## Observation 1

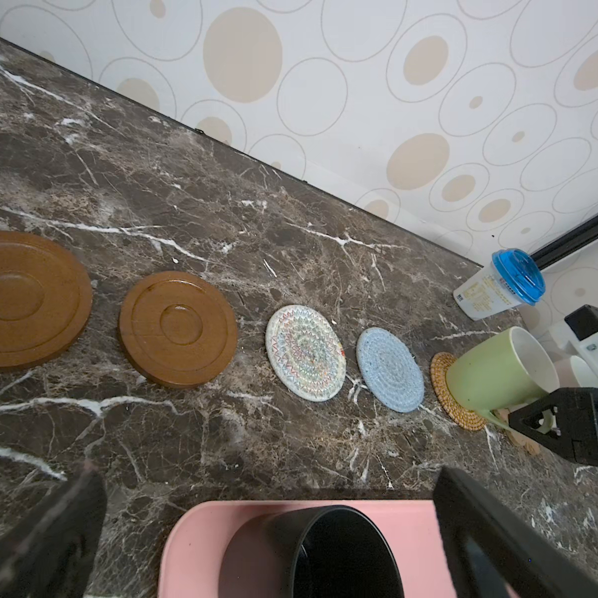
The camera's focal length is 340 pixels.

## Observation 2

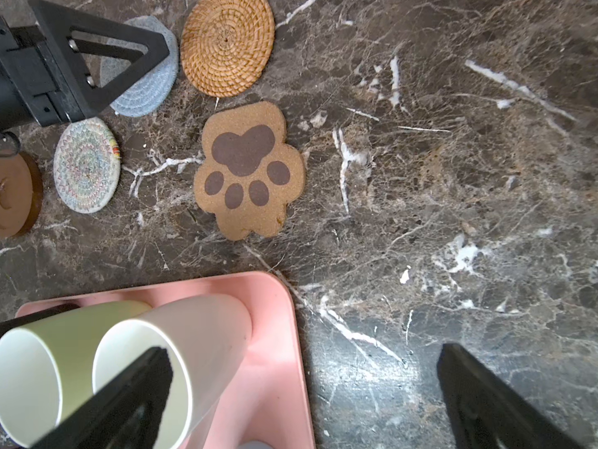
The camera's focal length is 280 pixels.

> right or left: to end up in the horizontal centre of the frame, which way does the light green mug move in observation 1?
left
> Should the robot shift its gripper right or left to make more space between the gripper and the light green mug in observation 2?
right
